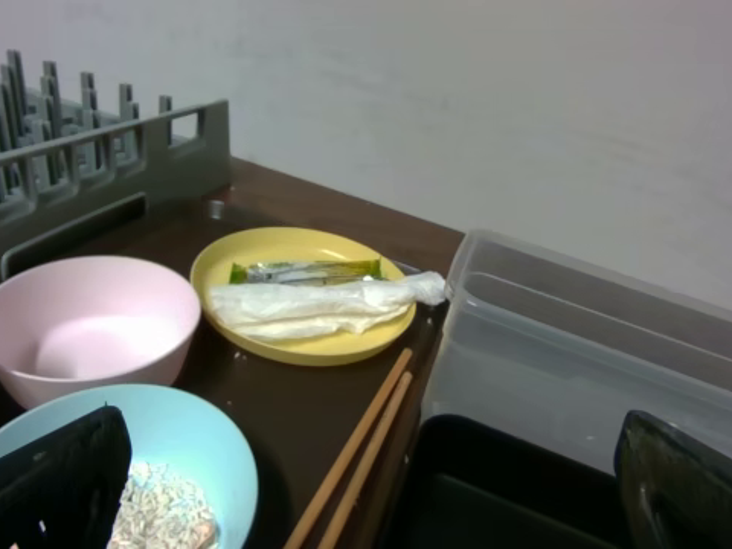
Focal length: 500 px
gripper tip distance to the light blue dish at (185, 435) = 18.2 centimetres.
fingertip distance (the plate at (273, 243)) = 40.5 centimetres.
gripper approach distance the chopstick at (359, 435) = 16.8 centimetres.
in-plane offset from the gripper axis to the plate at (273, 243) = 9.3 centimetres to the left, 10.4 centimetres down.
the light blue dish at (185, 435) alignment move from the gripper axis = 9.1 centimetres to the left, 10.5 centimetres down.
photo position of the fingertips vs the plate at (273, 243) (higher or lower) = Lower.
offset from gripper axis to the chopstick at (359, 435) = 0.5 centimetres to the left, 15.0 centimetres down.
